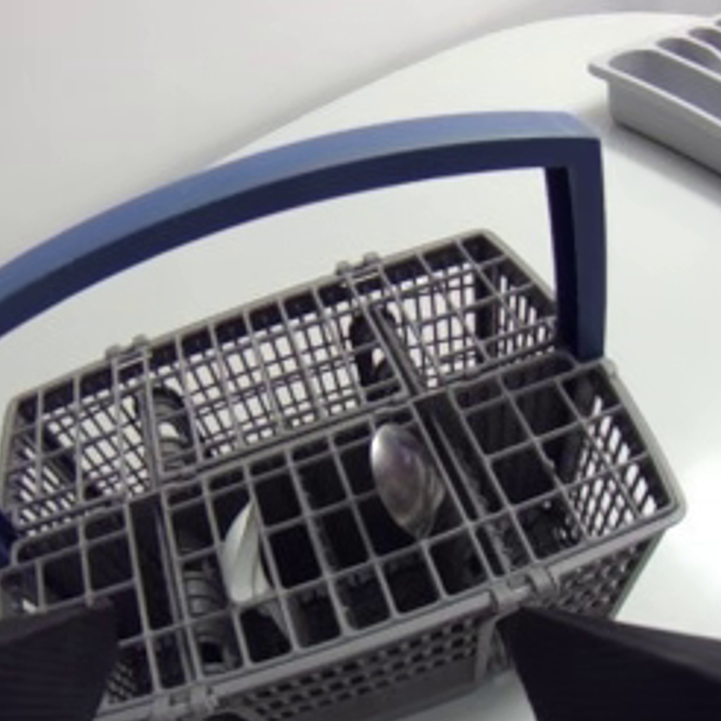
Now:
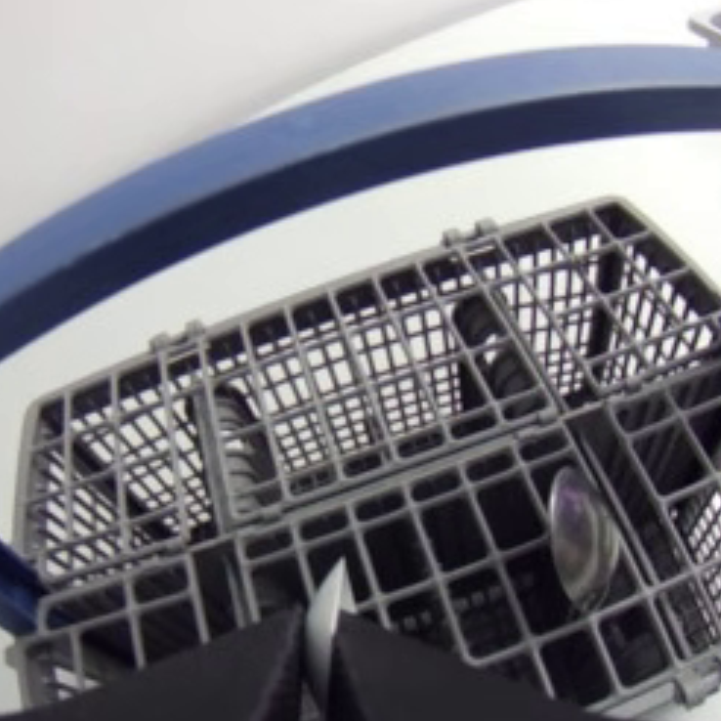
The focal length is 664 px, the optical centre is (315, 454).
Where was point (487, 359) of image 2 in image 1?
[366, 358]
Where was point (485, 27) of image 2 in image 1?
[407, 79]
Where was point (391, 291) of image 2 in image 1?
[293, 311]
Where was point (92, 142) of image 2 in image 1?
[49, 189]
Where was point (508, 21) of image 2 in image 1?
[429, 73]
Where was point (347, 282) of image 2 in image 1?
[258, 304]
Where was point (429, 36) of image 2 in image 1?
[355, 89]
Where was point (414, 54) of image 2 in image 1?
[341, 106]
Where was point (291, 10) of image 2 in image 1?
[230, 67]
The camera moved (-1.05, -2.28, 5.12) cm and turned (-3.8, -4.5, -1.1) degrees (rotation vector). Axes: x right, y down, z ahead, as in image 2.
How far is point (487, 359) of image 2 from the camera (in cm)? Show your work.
In image 1: (366, 358)
Lens distortion: small
Corrected for the turn = (366, 358) rotated by (3.8, 4.5, 1.1) degrees = (422, 313)
Shift in x = 422 − 487 = -65 px
Pixels from centre = 422 − 315 = 107 px
Depth = (focal length × move right − pixels from centre × move ahead) ÷ shift = (664 × (-1.05) − 107 × 5.12) ÷ (-65) = (-697.2 − 547.84) ÷ (-65) = -1245.04 ÷ (-65) = 19.2 cm
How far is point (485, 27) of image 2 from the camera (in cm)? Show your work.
In image 1: (407, 79)
Lens distortion: too large to triangulate
Depth ≈ 50.7 cm
